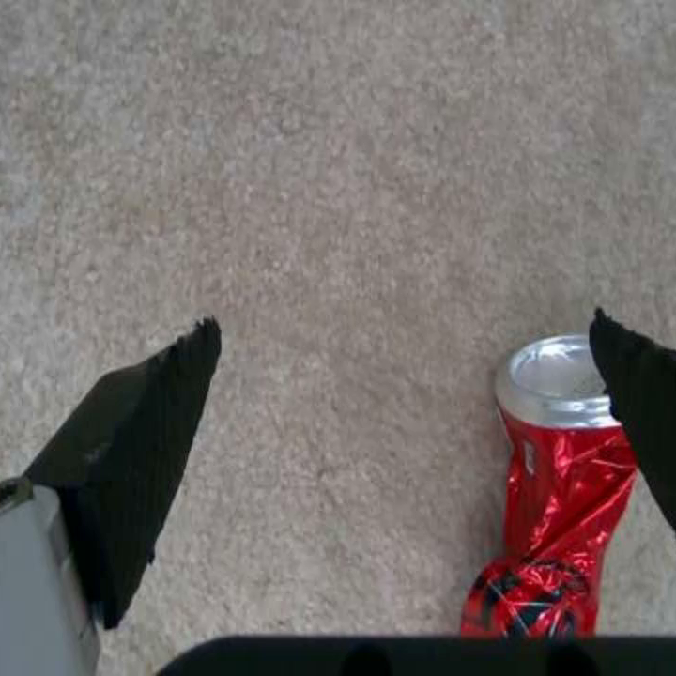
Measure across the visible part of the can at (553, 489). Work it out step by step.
True size ≈ 4.6 cm
Endpoints: (505, 482), (628, 500)
Apparent size = √((628 − 505)² + (500 − 482)²) = 124 px
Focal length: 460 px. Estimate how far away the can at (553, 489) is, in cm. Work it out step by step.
Distance from the camera = focal length × true size ÷ apparent size = 460 × 4.6 ÷ 124 = 17.1 cm
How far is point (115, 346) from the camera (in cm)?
15.9
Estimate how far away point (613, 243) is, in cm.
20.2
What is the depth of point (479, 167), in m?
0.185
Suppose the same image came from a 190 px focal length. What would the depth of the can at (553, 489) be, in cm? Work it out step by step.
Distance from the camera = focal length × true size ÷ apparent size = 190 × 4.6 ÷ 124 = 7.0 cm
